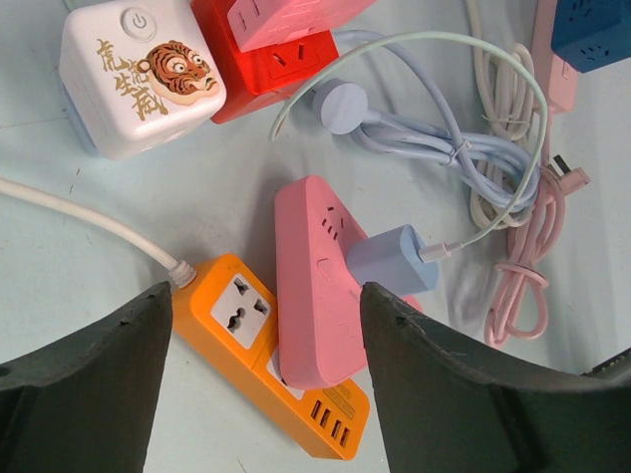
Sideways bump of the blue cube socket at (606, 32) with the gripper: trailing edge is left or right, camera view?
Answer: left
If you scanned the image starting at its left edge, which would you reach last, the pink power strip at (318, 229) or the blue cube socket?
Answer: the blue cube socket
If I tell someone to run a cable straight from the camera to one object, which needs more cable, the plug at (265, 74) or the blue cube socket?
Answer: the blue cube socket
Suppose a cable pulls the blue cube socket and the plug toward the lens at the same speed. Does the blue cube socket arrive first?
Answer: no
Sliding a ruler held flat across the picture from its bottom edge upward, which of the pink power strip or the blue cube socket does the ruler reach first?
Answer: the pink power strip
